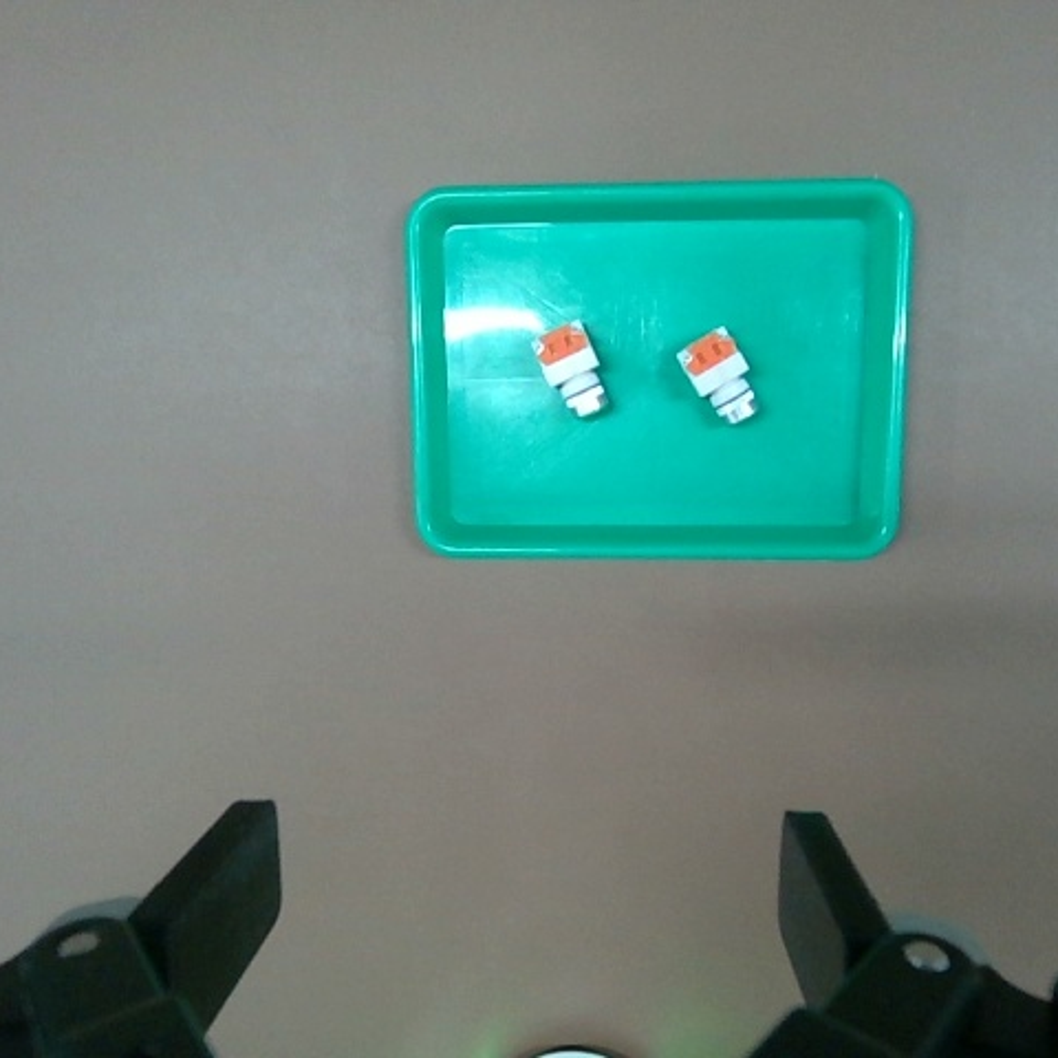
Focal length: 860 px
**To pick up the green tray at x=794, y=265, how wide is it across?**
33.3cm

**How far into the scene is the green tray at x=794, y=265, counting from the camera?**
58.9cm

